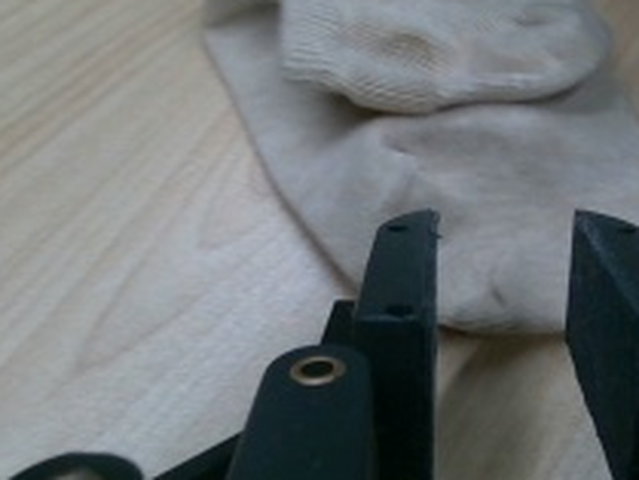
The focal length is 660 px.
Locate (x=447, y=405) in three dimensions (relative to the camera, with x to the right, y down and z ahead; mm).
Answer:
(23, 29, 116)

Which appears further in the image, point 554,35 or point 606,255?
point 554,35

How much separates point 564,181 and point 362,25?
0.05 metres

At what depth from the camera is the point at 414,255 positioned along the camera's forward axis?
0.270 ft

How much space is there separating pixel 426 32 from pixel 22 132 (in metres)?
0.09

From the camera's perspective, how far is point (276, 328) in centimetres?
12.7

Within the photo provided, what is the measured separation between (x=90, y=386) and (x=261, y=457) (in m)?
0.08

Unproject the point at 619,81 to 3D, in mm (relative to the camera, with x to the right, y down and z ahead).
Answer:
(70, -37, 145)

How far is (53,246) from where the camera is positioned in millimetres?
141

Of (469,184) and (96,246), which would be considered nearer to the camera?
(469,184)

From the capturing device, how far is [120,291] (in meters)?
0.13

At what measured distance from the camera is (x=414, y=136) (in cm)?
12.3

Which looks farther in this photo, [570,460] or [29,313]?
[29,313]

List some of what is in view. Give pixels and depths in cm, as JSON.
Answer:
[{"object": "sock", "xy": [466, 123], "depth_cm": 12.2}]

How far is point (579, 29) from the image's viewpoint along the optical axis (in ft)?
0.46

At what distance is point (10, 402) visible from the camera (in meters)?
0.13

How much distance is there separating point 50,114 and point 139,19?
32 mm

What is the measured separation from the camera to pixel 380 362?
0.07m
